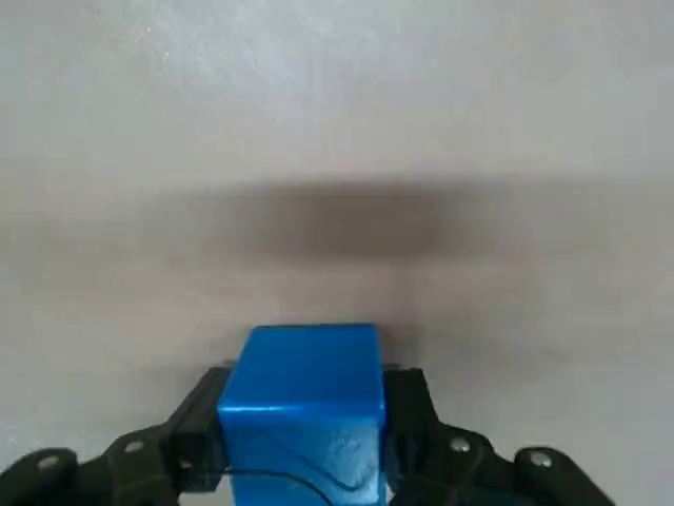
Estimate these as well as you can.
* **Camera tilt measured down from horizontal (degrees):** 72
